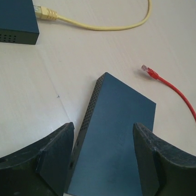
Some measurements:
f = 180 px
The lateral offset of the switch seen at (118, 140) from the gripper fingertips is 1.6 cm to the right.
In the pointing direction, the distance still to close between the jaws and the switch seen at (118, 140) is 2.7 cm.
